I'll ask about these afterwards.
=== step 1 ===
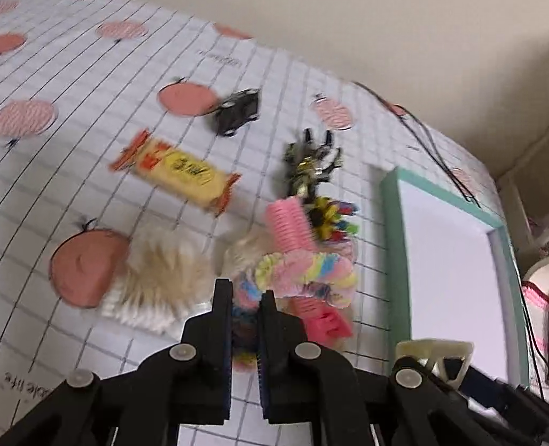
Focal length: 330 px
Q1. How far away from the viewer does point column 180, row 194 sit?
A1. 28.0cm

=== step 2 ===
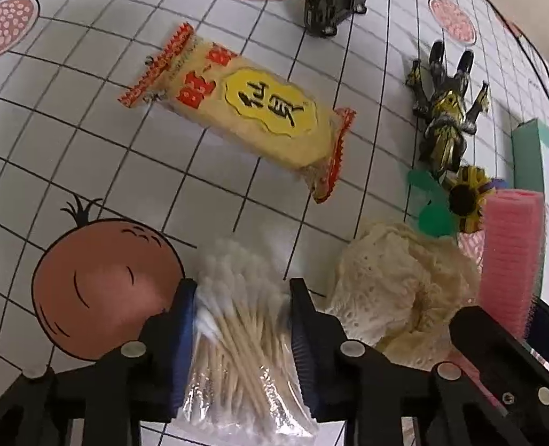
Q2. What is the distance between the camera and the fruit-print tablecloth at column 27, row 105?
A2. 11.5cm

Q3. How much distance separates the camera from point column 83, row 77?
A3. 13.0cm

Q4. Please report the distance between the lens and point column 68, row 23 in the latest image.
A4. 12.8cm

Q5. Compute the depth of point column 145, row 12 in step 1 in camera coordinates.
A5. 40.8cm

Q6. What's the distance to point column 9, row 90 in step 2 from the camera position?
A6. 11.1cm

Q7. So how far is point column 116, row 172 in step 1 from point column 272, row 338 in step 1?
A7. 23.7cm

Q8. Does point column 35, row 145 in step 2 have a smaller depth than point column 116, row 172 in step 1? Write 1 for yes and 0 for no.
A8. 1

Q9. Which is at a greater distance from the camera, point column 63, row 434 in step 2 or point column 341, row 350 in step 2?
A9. Point column 341, row 350 in step 2

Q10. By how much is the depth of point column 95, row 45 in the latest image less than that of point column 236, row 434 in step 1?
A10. 6.3cm

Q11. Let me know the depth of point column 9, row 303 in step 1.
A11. 17.0cm

